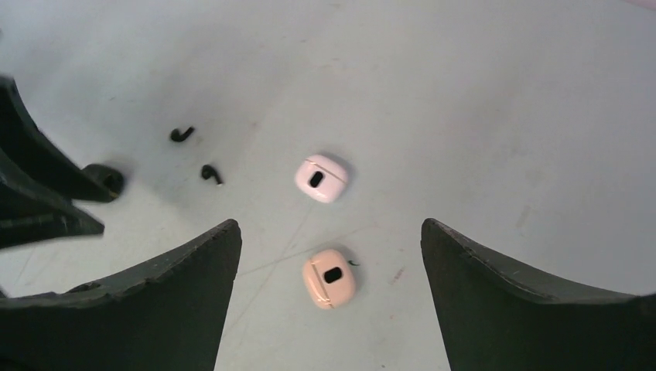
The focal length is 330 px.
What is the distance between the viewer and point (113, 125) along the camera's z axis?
434 mm

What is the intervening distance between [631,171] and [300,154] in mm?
350

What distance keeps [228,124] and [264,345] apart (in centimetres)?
25.7

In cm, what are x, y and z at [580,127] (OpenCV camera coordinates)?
(27.4, -6.4, 36.1)

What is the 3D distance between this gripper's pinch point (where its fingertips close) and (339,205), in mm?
214

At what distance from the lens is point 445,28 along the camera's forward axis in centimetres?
42.5

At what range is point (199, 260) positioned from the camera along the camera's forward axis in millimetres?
104

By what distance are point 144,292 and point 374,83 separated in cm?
37.8

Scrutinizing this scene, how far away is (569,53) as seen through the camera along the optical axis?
1.289 feet

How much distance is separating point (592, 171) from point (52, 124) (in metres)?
0.66

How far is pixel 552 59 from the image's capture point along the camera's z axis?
1.288 ft

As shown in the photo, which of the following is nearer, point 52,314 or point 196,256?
point 52,314

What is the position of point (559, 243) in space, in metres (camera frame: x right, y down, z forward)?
(0.225, 0.056, 0.325)

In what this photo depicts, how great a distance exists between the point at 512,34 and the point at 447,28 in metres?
0.08

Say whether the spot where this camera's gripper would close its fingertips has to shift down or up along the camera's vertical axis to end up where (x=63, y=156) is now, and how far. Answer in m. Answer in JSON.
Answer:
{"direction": "up", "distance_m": 0.043}

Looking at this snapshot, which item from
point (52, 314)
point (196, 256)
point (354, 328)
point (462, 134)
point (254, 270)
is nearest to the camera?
point (52, 314)

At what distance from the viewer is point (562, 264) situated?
31.8 cm

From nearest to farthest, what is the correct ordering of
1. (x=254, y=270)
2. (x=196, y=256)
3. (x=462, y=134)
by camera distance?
(x=196, y=256), (x=254, y=270), (x=462, y=134)

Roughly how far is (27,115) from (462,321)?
1.101ft

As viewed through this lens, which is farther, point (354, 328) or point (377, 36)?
point (377, 36)

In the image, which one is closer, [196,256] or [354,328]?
[196,256]

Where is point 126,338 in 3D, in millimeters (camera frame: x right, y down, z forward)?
(-42, 31, 68)

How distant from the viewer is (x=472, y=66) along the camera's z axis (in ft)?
1.32

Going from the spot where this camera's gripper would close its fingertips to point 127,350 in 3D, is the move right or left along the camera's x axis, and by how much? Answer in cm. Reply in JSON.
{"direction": "left", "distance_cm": 4.1}

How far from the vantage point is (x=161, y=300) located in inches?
3.20

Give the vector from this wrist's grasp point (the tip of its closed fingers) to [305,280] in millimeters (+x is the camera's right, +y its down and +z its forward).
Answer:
(-24, 75, 176)

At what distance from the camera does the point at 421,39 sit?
423mm
